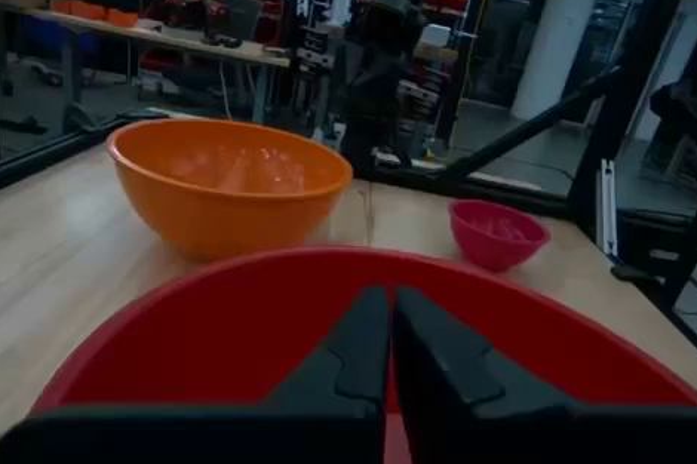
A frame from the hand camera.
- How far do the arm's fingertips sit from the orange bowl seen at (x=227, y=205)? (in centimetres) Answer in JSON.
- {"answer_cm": 28.1}
